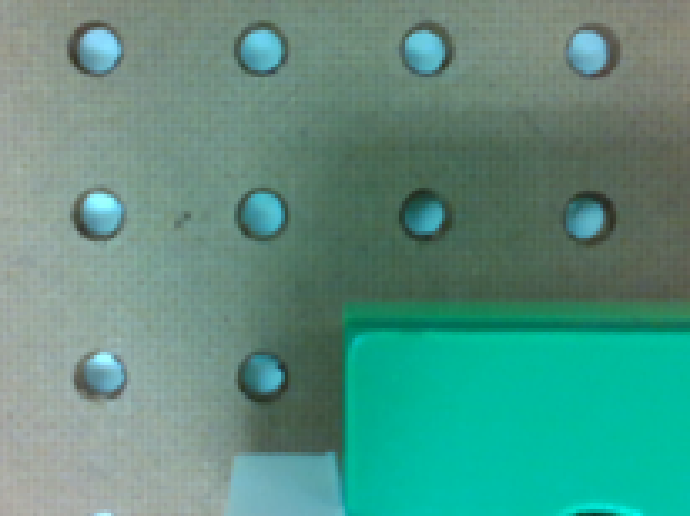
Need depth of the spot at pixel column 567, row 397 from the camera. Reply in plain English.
The spot at pixel column 567, row 397 is at a depth of 12.2 cm.
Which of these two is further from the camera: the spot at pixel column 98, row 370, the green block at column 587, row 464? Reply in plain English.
Looking at the spot at pixel column 98, row 370 and the green block at column 587, row 464, the one further back is the spot at pixel column 98, row 370.
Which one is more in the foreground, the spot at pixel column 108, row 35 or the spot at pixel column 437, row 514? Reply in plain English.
The spot at pixel column 108, row 35 and the spot at pixel column 437, row 514 differ in depth, and the closer of them is the spot at pixel column 437, row 514.
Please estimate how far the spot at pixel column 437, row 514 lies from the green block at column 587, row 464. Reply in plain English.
The straight-line distance between the spot at pixel column 437, row 514 and the green block at column 587, row 464 is 1.9 cm.
